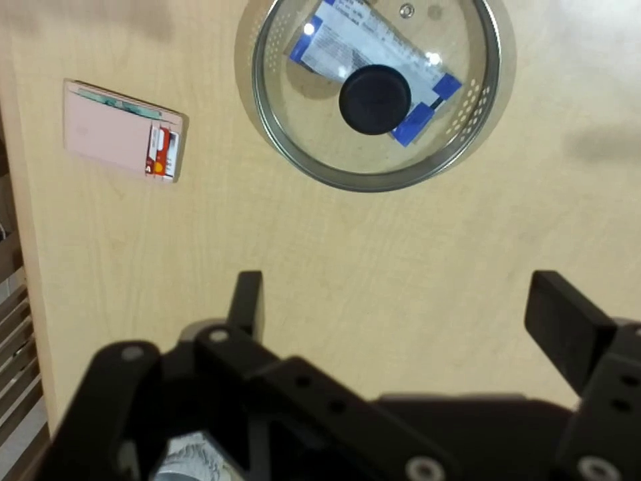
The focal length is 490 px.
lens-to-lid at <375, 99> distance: 14.5 inches.
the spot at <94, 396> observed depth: 3.6 inches.
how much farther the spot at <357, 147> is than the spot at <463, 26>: 2.5 inches.
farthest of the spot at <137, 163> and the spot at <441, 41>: The spot at <137, 163>.
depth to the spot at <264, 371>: 3.7 inches.
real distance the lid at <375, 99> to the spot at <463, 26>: 4.6 inches.
